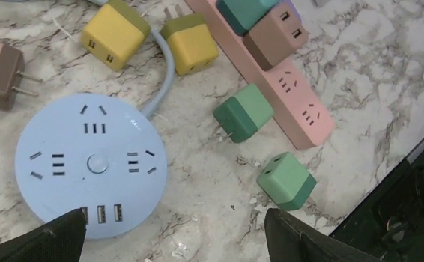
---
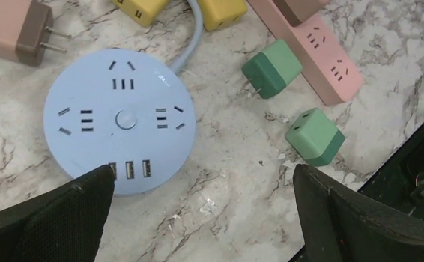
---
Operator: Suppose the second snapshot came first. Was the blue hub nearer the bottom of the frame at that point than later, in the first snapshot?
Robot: No
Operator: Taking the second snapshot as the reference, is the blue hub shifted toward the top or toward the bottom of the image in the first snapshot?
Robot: Toward the bottom
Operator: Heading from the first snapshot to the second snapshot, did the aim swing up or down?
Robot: Down
